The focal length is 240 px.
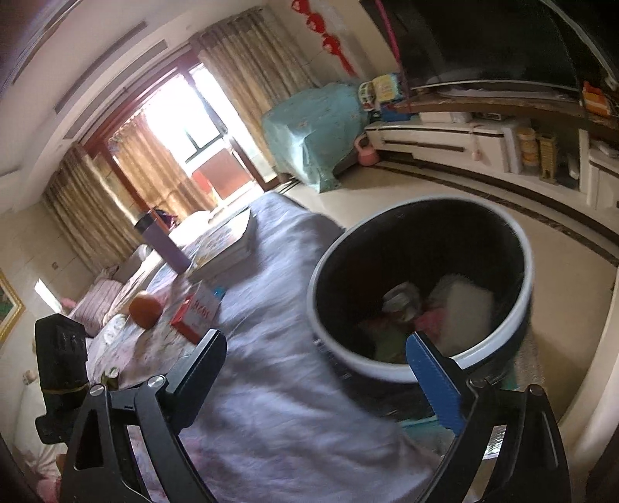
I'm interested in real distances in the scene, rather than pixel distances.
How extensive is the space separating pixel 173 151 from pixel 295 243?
13.167ft

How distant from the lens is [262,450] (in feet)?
0.483

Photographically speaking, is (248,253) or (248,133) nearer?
(248,253)

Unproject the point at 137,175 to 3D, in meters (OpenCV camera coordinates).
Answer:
(-2.906, -1.483, 2.926)

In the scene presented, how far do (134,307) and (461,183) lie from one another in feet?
4.757

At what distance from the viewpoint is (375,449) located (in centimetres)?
12.8

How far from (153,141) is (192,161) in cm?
82.3

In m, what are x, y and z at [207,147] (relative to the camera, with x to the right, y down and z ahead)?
(-1.771, -1.938, 3.325)

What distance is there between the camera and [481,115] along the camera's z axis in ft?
2.517

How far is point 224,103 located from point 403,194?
219.7 cm

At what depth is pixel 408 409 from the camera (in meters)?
0.128

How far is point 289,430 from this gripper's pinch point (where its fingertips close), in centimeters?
9.6

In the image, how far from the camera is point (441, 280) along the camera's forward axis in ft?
0.924

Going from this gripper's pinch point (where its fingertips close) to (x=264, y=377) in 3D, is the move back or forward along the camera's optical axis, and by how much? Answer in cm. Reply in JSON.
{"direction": "forward", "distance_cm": 7.2}

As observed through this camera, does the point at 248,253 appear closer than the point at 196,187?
Yes

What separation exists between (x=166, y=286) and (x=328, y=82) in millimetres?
2576

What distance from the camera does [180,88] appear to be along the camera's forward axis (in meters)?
2.277

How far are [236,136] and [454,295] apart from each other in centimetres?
279.3

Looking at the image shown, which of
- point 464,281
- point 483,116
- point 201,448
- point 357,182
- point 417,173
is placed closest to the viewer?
point 201,448

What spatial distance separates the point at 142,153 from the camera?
2823 mm

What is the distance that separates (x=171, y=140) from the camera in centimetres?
300.2

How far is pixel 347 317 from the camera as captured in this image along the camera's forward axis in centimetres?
24.5

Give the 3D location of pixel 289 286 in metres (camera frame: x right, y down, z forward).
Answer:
(-0.028, 0.024, 0.277)

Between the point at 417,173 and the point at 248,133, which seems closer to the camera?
the point at 417,173

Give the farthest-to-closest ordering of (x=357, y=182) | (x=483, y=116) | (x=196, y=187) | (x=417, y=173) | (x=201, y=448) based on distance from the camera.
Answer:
(x=196, y=187)
(x=357, y=182)
(x=417, y=173)
(x=483, y=116)
(x=201, y=448)

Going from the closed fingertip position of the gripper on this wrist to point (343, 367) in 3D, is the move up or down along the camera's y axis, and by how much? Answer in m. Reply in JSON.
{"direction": "down", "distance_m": 0.040}

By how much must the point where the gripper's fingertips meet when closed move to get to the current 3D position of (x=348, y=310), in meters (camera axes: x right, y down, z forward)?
(0.036, 0.012, 0.123)
